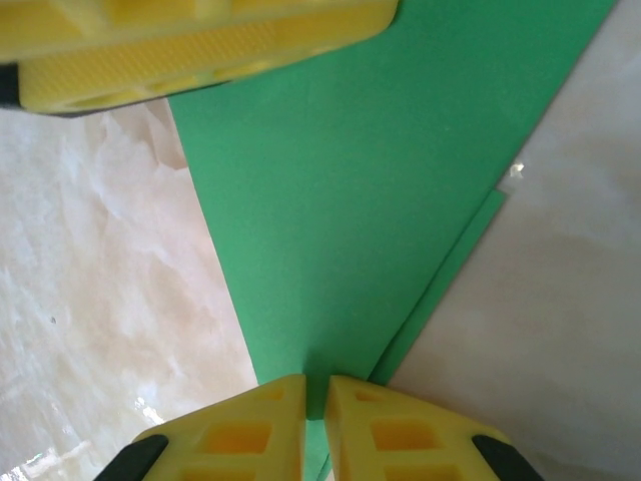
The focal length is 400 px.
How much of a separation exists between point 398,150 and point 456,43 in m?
0.02

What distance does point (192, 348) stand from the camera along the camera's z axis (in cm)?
11.8

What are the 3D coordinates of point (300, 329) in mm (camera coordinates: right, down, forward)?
(-5, 20, 94)

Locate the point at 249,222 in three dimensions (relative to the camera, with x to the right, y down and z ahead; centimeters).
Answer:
(-1.7, -0.5, 9.6)

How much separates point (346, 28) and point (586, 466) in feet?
0.27

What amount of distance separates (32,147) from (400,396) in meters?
0.16

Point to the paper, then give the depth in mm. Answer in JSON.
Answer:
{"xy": [341, 199], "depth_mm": 81}

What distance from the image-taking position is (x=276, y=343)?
0.10 m

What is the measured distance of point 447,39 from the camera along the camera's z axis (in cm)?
6.4

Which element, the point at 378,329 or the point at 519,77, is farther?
the point at 378,329

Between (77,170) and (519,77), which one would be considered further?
(77,170)

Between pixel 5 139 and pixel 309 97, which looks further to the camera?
pixel 5 139

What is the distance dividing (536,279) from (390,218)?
0.03m

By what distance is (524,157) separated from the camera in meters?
0.06

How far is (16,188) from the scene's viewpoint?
0.16 meters

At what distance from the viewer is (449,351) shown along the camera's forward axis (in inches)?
2.91

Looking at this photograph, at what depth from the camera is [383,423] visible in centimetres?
7.0

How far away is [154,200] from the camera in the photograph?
0.12 metres
